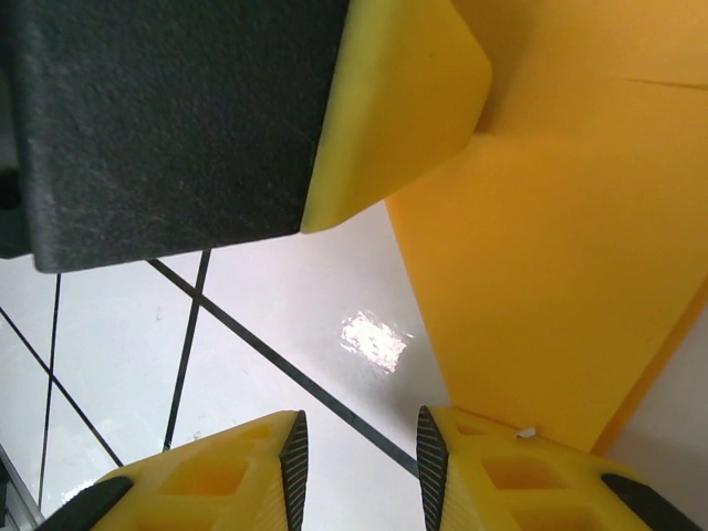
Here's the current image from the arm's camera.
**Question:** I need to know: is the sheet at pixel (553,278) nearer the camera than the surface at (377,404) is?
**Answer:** yep

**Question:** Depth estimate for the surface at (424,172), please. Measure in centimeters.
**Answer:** 7.1 centimeters

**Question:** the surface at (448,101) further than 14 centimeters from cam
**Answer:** nope

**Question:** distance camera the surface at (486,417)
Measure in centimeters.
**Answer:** 9.1 centimeters

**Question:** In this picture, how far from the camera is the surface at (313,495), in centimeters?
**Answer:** 12.4 centimeters

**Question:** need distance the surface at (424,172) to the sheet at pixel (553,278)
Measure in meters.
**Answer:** 0.032 meters

